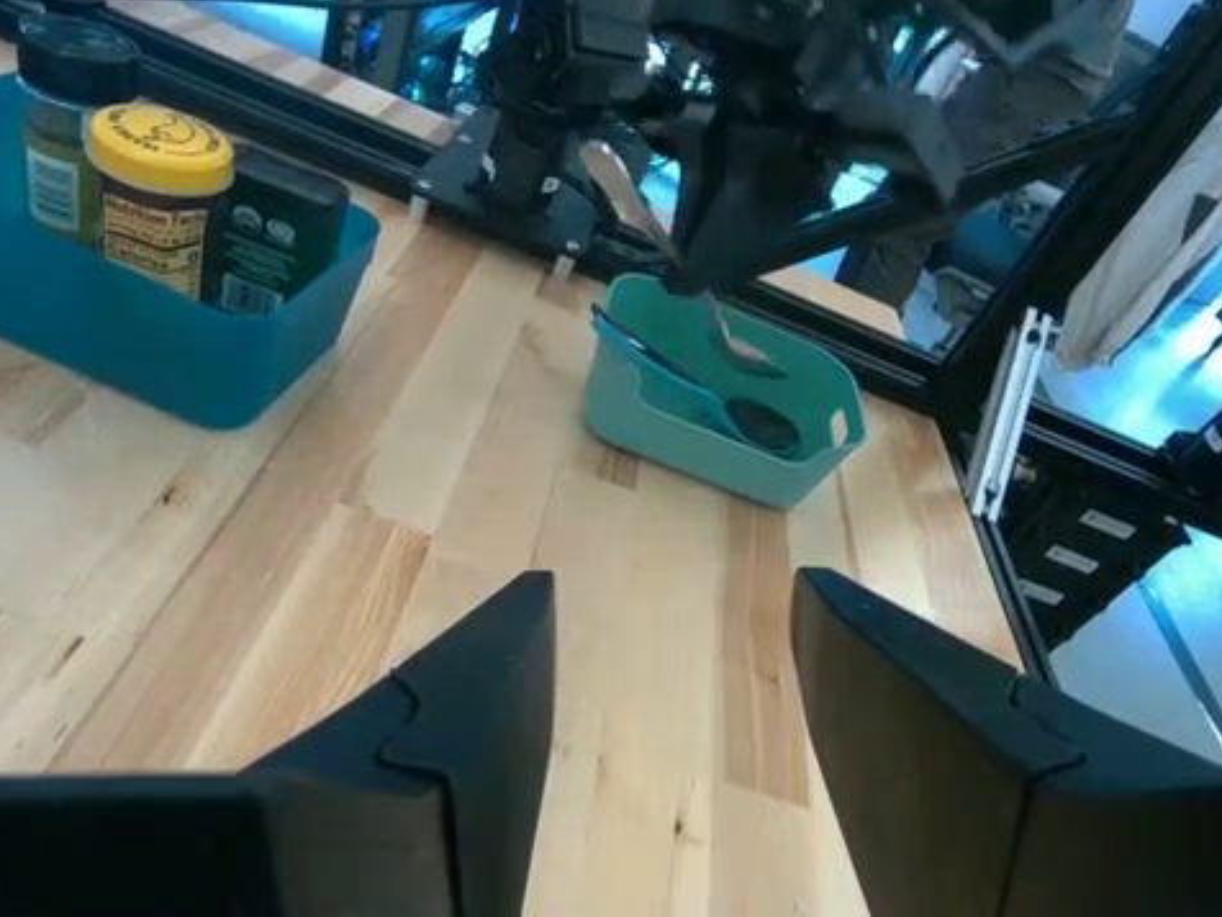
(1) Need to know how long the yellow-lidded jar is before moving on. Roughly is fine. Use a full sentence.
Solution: The physical length of the yellow-lidded jar comes to roughly 62mm.
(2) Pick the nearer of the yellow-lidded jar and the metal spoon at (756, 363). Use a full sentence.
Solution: Between the yellow-lidded jar and the metal spoon at (756, 363), the one closer to the camera is the yellow-lidded jar.
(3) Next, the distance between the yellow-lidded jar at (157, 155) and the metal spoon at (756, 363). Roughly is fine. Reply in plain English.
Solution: Straight-line distance, the yellow-lidded jar at (157, 155) to the metal spoon at (756, 363): 337mm.
